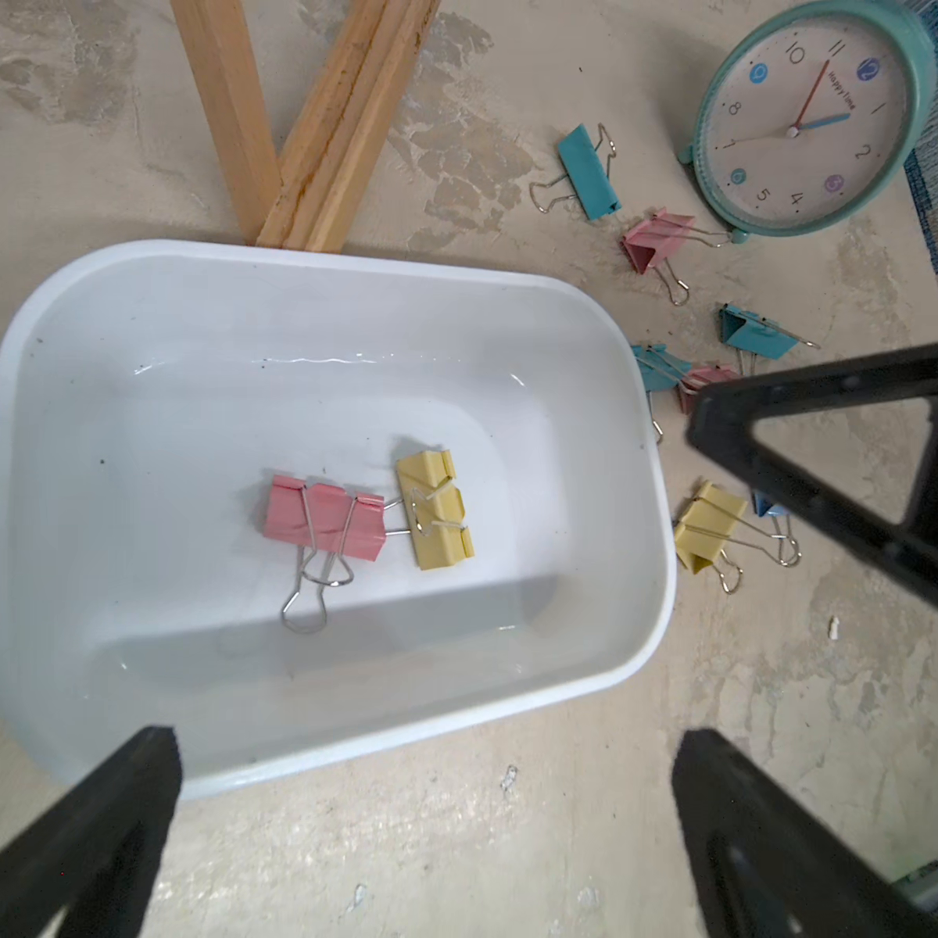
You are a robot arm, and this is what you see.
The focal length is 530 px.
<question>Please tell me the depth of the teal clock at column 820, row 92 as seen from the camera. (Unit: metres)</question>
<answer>0.313</answer>
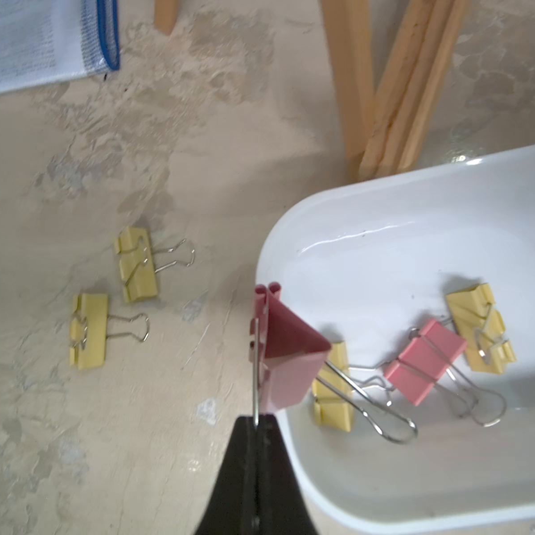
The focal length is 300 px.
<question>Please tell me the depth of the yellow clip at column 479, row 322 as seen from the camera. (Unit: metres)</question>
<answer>0.191</answer>
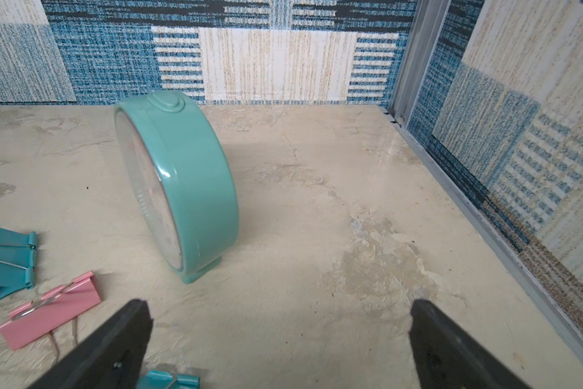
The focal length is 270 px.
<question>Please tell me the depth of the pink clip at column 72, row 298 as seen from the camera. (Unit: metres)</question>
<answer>0.191</answer>
